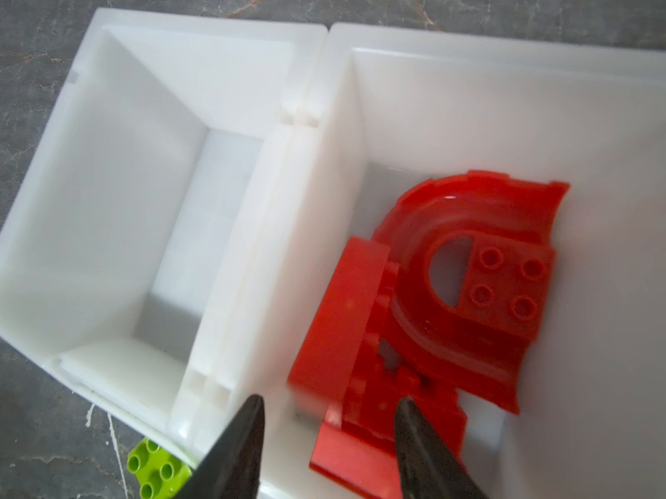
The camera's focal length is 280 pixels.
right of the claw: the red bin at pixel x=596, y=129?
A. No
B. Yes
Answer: B.
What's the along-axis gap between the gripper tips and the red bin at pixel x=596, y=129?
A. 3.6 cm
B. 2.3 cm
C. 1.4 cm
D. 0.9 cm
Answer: A.
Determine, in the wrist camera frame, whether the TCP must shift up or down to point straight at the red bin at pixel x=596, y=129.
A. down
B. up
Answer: B.
